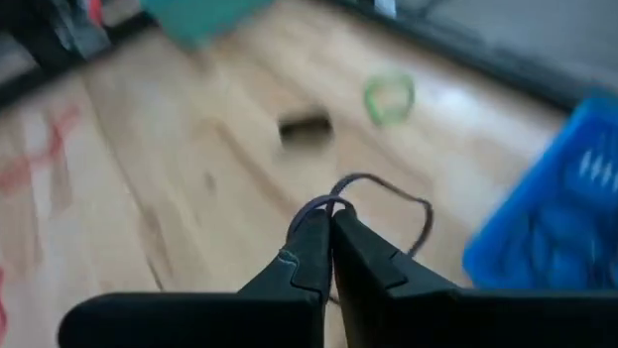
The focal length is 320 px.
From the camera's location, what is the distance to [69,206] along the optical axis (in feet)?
1.118

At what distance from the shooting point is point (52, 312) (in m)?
0.273

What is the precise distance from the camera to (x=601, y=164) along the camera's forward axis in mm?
234

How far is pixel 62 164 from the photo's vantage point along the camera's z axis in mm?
384

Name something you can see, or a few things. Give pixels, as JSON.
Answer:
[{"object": "thin dark rubber band", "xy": [390, 197]}]

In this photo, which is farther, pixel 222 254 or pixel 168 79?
pixel 168 79

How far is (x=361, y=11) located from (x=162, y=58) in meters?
0.298

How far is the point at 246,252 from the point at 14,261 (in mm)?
244

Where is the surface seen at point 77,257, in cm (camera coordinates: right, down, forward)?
(-21.9, 7.9, 30.1)

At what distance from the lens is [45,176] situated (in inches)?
14.85

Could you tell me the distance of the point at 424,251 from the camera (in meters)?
0.241

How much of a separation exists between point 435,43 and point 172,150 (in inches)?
12.41

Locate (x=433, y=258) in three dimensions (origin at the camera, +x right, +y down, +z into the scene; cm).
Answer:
(9.1, 6.1, 23.6)

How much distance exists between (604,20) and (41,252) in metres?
0.647

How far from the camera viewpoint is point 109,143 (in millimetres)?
389

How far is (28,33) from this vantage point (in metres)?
0.457

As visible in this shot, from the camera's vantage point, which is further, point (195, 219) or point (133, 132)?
point (133, 132)

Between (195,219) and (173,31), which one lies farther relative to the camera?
(173,31)
